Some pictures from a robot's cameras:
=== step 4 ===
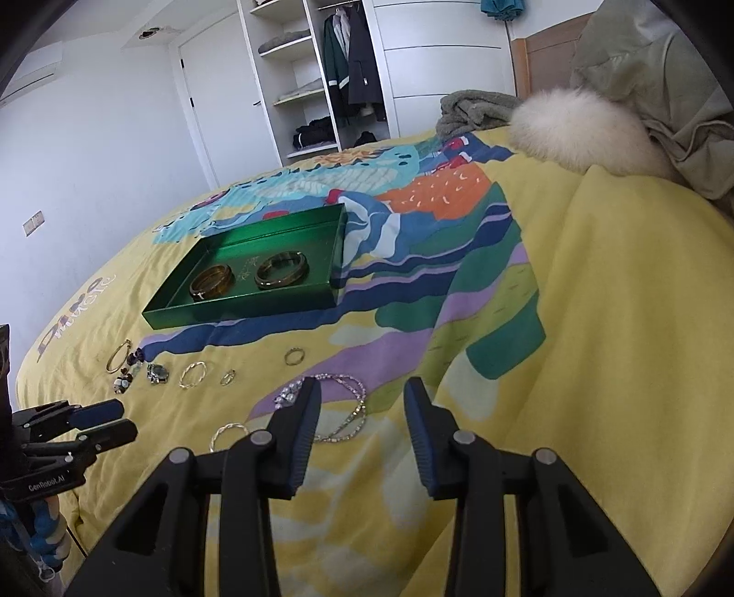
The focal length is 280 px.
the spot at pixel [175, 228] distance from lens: 75.5 centimeters
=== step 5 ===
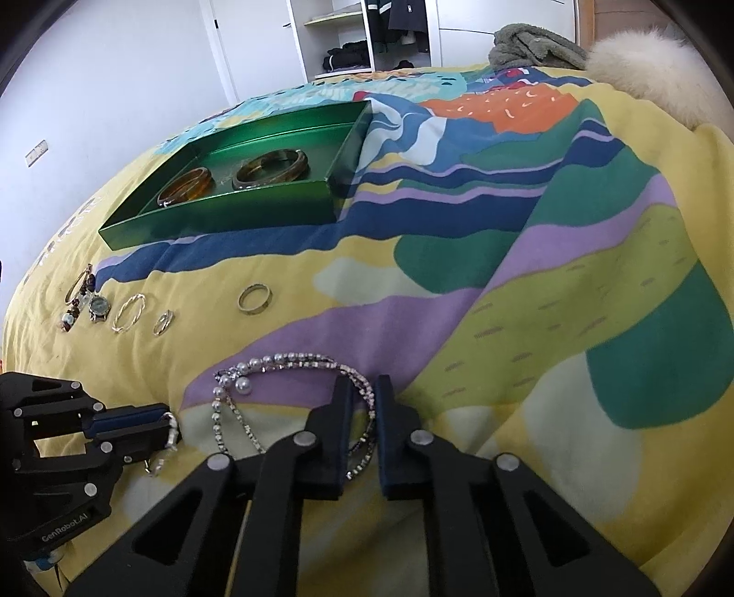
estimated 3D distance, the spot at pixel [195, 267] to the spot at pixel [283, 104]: 51.0 centimeters
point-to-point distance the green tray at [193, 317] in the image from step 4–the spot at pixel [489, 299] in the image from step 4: 34.3 centimeters
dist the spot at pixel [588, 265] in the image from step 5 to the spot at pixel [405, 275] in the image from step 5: 8.6 centimeters
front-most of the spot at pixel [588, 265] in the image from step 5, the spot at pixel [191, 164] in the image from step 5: The spot at pixel [588, 265] in the image from step 5
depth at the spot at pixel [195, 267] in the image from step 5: 18.1 centimeters
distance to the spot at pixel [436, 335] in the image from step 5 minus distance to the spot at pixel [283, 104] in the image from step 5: -36.6 centimeters
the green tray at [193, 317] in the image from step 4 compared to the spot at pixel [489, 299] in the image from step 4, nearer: The spot at pixel [489, 299] in the image from step 4
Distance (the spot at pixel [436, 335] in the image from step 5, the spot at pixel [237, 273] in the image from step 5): 12.6 centimeters
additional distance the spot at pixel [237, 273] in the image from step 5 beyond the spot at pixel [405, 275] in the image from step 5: 3.4 centimeters
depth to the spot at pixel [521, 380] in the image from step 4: 13.4 centimeters
